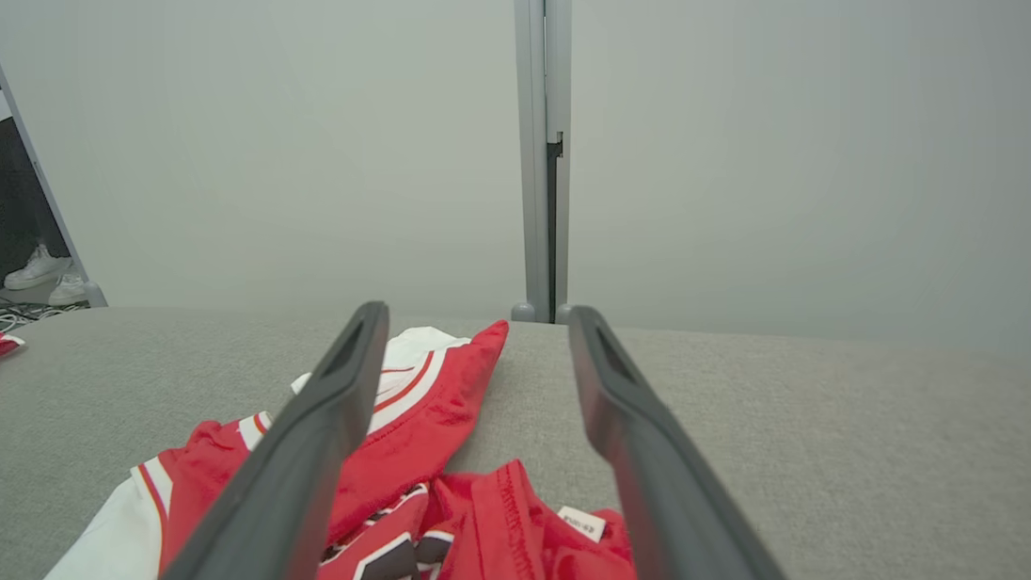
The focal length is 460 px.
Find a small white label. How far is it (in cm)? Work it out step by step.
Position in the image: (582, 522)
Edges: (559, 510), (603, 532)
Size in the image = √((603 - 559)² + (532 - 510)²) = 49 px
Real size ≈ 2.3 cm
Depth = focal length × real size / size in the image = 460 × 2.3 / 49 = 21.6 cm
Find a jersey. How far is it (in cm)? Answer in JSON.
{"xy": [450, 401], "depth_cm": 26.6}
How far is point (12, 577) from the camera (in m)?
0.217
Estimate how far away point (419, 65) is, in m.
0.609
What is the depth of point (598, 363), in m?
0.087
